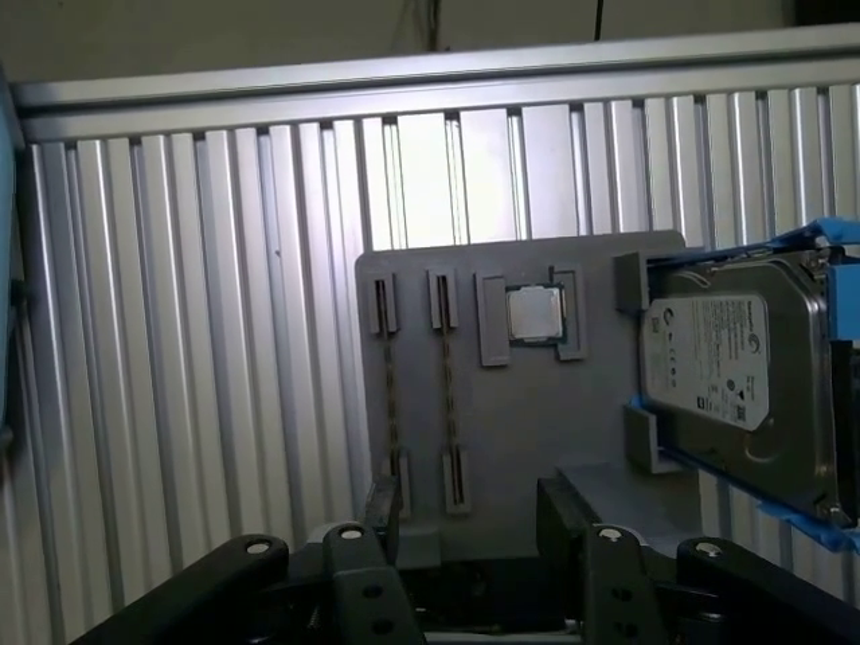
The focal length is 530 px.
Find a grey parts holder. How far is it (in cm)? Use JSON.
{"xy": [500, 409], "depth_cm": 32.9}
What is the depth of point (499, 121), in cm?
33.1
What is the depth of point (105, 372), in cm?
33.4
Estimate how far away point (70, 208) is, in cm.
33.1
